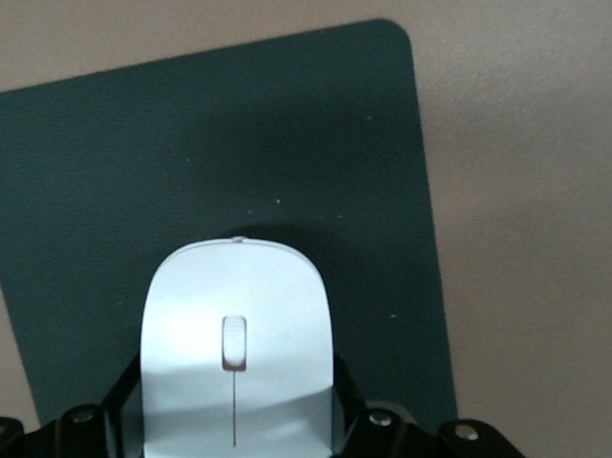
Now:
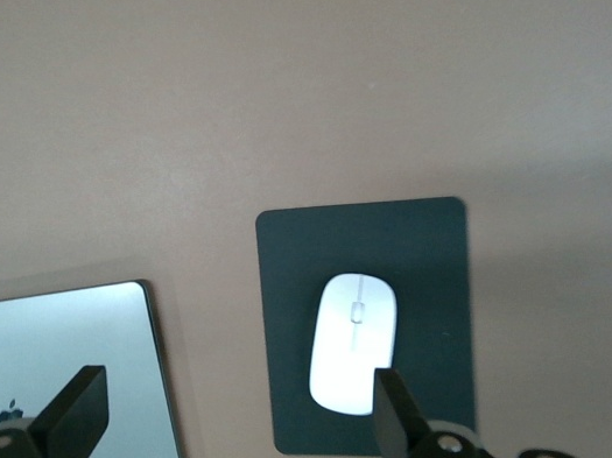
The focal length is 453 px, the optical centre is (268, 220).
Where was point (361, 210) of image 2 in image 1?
[191, 72]
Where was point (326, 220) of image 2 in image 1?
[117, 105]
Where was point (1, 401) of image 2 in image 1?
out of view
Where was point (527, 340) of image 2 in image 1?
[552, 308]
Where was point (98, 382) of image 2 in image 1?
on the gripper
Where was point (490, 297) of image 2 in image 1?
[476, 232]
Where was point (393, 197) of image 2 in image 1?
[256, 35]
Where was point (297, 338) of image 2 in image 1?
[96, 369]
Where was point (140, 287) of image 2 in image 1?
out of view
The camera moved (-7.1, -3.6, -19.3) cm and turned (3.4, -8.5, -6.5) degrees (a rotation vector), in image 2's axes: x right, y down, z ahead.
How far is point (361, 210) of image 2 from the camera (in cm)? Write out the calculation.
In image 1: (191, 72)
Lens distortion: small
Without the rotation = (191, 72) rotated by (-3.4, 8.5, 6.5) degrees = (275, 99)
Disparity in y = 99 - 210 = -111 px
Pixels from centre = 99 - 220 = -121 px
Depth = (focal length · move down - pixels from centre · move ahead) / disparity = (453 · (-3.6) - (-121) · (-19.3)) / (-111) = (-1630.8 - 2335.3) / (-111) = -3966.1 / (-111) = 35.7 cm
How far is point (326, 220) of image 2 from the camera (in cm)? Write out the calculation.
In image 1: (117, 105)
Lens distortion: small
Without the rotation = (117, 105) rotated by (-3.4, 8.5, 6.5) degrees = (202, 125)
Disparity in x = 202 - 326 = -124 px
Pixels from centre = 202 - 268 = -66 px
Depth = (focal length · move right - pixels from centre · move ahead) / disparity = (453 · (-7.1) - (-66) · (-19.3)) / (-124) = (-3216.3 - 1273.8) / (-124) = -4490.1 / (-124) = 36.2 cm
